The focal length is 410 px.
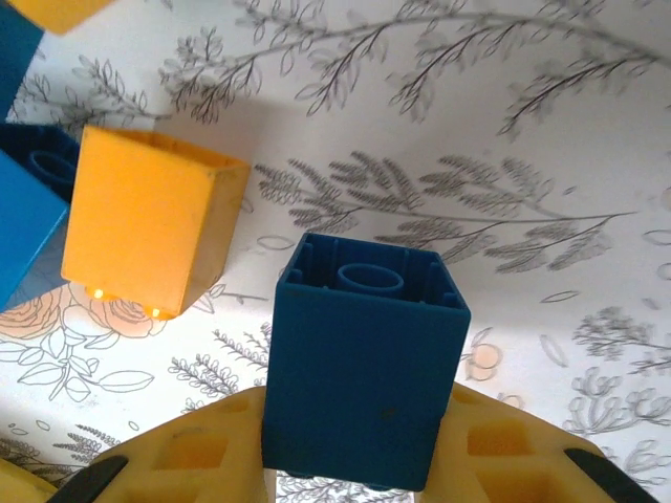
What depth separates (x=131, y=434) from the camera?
14.8 cm

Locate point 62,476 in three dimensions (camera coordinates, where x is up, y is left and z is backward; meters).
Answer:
(-0.086, 0.105, -0.154)

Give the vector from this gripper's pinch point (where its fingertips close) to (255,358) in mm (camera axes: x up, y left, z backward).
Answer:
(-1, 29, -44)

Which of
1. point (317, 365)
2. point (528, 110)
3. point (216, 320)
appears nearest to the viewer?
point (317, 365)

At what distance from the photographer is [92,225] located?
0.096 meters

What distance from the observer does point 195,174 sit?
93 millimetres

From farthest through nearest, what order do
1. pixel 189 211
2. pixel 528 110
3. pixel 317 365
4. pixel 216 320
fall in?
pixel 216 320 → pixel 528 110 → pixel 189 211 → pixel 317 365

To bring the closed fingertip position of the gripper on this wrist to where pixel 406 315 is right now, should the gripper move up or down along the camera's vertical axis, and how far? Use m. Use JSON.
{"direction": "up", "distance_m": 0.025}

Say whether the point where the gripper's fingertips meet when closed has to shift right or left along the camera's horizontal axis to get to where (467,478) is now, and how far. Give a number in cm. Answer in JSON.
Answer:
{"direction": "right", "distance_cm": 1.7}

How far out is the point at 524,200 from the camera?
0.121m

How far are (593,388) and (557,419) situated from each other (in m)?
0.016

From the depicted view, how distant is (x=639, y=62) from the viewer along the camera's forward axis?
11.0 centimetres

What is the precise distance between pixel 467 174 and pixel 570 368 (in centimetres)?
7.3

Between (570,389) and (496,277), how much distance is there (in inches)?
1.87

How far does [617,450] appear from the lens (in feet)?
0.454

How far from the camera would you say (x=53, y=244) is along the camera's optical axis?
0.103 m

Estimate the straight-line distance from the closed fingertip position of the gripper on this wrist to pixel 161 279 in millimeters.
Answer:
53

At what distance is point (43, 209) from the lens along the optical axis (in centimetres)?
9.7

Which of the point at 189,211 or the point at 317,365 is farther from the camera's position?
the point at 189,211

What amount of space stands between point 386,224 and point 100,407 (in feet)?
0.396

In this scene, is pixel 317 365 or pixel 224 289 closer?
pixel 317 365

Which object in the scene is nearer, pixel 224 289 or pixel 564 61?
pixel 564 61

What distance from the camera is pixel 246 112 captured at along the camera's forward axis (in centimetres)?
11.9

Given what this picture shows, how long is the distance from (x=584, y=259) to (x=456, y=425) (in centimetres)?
8.1

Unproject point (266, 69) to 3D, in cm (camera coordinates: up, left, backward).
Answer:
(5.2, 2.0, -11.6)

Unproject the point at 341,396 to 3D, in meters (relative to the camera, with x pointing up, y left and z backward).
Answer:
(-0.025, 0.000, -0.070)

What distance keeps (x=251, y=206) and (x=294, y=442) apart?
0.243 ft
